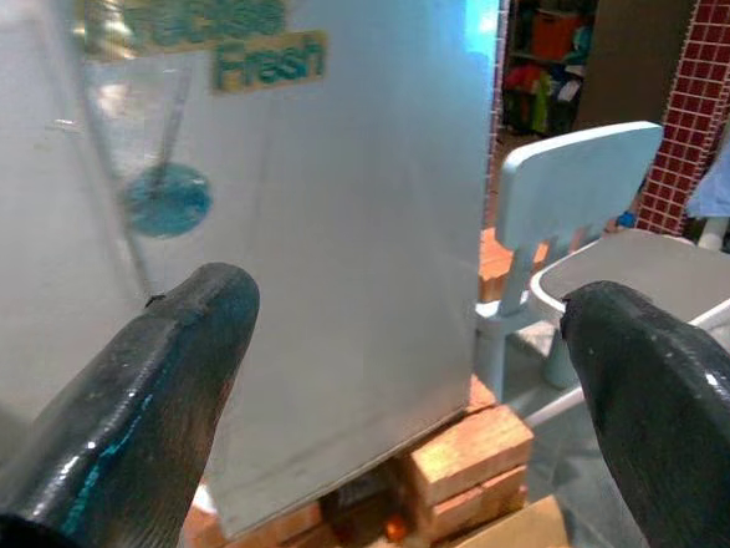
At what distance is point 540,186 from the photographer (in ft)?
2.629

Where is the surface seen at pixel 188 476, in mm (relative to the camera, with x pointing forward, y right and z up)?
(72, -25, -29)

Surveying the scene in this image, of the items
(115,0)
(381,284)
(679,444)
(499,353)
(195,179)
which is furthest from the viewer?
(499,353)

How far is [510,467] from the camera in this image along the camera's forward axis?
828 millimetres

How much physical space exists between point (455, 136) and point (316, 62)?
0.667 feet

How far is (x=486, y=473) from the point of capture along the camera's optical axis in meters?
0.809

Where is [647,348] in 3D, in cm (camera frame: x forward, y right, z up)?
(7.7, 4.3, -1.1)

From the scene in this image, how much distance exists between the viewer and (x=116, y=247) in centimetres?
45.2

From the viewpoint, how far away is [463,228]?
67.0 centimetres

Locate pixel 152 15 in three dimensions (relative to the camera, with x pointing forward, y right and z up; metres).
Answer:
(0.385, -0.164, 0.200)

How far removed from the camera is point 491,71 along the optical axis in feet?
1.927

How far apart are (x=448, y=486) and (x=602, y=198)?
564mm

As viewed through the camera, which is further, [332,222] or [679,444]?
[332,222]

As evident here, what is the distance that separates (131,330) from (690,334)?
0.083 meters

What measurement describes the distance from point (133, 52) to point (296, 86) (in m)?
0.138

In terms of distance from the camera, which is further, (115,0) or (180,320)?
(115,0)

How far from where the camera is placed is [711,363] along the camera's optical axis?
6.9 cm

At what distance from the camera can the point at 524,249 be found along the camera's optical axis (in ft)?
2.873

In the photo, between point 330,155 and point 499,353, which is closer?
point 330,155

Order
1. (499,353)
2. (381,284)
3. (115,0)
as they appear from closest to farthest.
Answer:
(115,0) → (381,284) → (499,353)

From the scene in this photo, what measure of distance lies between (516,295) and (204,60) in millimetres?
707

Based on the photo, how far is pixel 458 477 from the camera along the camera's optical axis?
2.566ft

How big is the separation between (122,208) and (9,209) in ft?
0.287
